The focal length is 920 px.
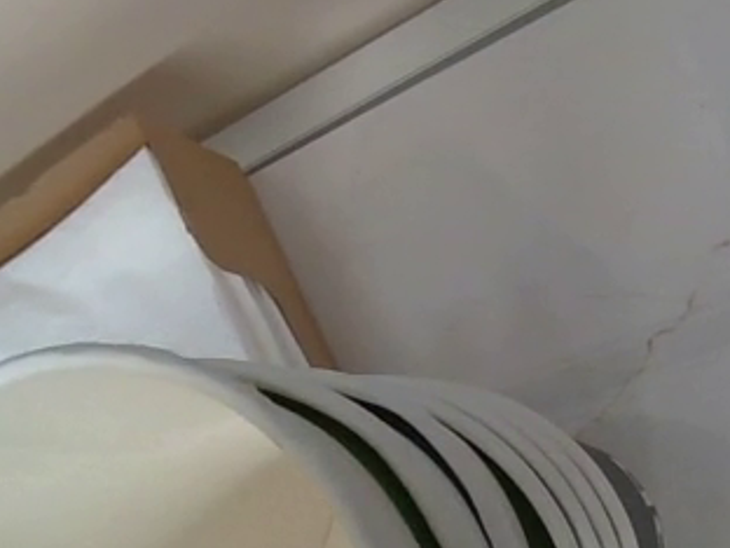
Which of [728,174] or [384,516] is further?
[728,174]

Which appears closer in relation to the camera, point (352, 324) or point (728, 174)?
point (728, 174)

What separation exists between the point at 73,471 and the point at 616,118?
8.64 inches

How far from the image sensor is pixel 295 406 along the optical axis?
0.10 meters

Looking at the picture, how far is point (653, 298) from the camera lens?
284 mm

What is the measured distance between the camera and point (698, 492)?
26.6 centimetres

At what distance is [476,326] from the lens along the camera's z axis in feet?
1.01

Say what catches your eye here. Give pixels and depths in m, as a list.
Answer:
- cardboard napkin box (38, 317): 0.339 m

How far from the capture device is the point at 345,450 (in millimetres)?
101

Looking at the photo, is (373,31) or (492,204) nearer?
(492,204)

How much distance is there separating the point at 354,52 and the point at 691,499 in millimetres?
206

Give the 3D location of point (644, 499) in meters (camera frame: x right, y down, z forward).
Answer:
(0.085, 0.068, 0.267)

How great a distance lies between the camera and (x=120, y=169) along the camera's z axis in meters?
0.34

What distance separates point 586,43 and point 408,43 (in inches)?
2.78

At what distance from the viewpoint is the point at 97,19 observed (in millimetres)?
315

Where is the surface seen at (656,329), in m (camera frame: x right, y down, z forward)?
(0.092, 0.017, 0.281)

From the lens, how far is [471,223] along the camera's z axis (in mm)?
317

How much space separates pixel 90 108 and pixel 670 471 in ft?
0.80
